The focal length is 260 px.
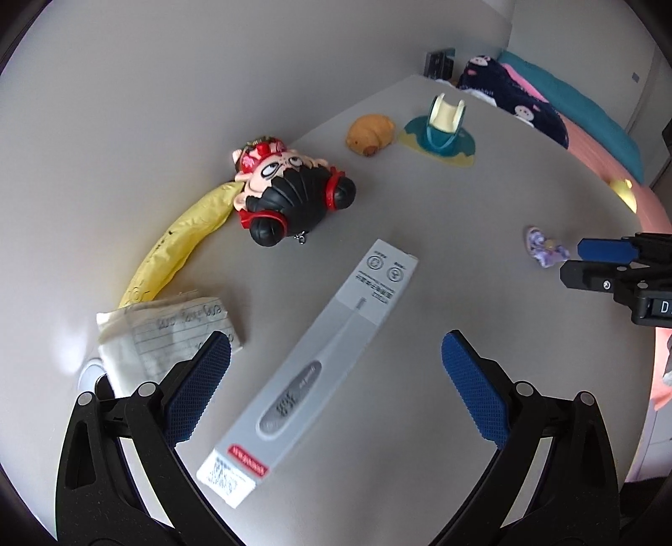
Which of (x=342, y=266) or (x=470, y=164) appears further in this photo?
(x=470, y=164)

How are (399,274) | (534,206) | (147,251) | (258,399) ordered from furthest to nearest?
(534,206) → (147,251) → (399,274) → (258,399)

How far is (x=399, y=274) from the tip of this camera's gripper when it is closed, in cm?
4.5

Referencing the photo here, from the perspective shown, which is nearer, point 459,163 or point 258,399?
point 258,399

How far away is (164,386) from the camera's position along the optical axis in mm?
66

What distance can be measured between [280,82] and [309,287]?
0.569 feet

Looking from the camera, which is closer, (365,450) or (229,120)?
(365,450)

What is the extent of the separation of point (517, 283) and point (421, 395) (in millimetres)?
110

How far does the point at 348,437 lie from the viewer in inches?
4.63

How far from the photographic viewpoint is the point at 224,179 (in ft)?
0.631

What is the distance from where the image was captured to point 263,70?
0.511 ft

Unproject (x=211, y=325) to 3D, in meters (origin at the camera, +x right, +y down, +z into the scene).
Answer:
(-0.070, 0.032, 0.131)

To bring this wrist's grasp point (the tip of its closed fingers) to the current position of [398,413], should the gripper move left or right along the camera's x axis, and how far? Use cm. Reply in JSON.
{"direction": "right", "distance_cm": 3.4}

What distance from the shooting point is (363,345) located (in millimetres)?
118

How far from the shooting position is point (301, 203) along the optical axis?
0.468ft

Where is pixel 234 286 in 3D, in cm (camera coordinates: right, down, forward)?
(-6.8, 1.2, 16.1)

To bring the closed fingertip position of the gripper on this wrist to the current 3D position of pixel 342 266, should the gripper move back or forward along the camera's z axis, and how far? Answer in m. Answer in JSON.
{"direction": "forward", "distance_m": 0.037}

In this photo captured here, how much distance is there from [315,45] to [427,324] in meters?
0.252

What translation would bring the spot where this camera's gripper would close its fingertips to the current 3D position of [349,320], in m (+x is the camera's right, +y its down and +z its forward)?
(0.006, -0.009, -0.007)

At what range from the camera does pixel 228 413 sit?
4.82 inches

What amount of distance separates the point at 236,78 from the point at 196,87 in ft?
0.110

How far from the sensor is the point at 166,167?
141 millimetres

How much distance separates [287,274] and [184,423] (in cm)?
11.5

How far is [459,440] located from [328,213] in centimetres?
17.6

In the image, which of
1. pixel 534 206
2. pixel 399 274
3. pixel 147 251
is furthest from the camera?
pixel 534 206

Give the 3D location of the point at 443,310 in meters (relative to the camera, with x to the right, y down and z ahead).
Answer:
(0.066, 0.027, 0.152)

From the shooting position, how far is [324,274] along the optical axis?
16.5cm
